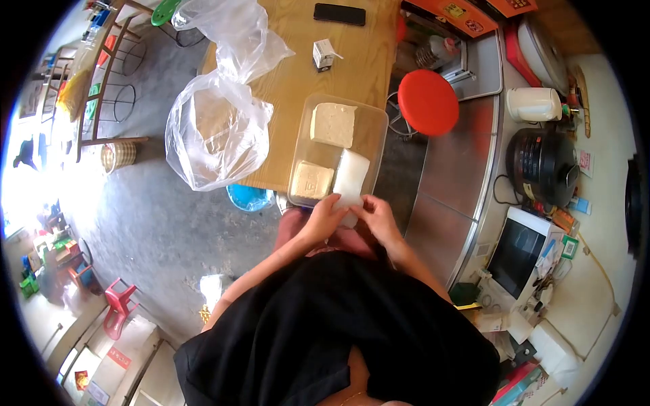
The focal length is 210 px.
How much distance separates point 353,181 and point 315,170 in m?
0.106

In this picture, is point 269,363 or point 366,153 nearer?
point 269,363

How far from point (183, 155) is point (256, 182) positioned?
0.282 metres

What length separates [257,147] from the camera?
1.383 ft

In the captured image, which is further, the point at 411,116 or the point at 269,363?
the point at 411,116

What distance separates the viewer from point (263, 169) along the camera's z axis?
58.8 centimetres

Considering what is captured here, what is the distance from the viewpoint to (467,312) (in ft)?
1.905

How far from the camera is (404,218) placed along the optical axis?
147.9 cm

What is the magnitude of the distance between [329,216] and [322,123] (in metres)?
0.232

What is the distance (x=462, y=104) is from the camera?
32.11 inches

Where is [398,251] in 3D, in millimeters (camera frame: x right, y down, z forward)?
(151, 90, 393)

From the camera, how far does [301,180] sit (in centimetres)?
54.7

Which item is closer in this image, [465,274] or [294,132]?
[294,132]

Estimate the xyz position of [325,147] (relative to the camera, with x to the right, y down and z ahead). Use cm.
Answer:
(0.8, -16.5, 57.3)

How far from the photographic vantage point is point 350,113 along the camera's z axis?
46.7 cm

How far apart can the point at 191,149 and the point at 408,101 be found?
82.0 cm

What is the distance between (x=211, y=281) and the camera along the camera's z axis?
1354 millimetres

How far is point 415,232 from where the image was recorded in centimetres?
117.9

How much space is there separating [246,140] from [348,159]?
254 millimetres

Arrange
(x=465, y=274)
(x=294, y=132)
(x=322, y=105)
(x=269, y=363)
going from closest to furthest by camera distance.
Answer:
(x=269, y=363) < (x=322, y=105) < (x=294, y=132) < (x=465, y=274)

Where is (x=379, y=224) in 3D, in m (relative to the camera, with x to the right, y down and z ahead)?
(0.118, 0.038, 0.422)

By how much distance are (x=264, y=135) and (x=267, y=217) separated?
3.441ft

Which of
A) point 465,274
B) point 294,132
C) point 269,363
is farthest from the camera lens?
point 465,274
